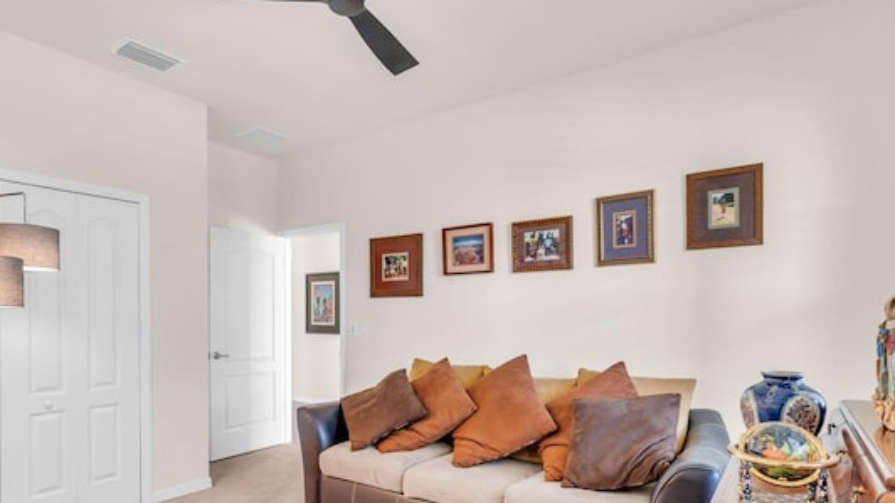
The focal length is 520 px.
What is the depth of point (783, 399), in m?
1.431
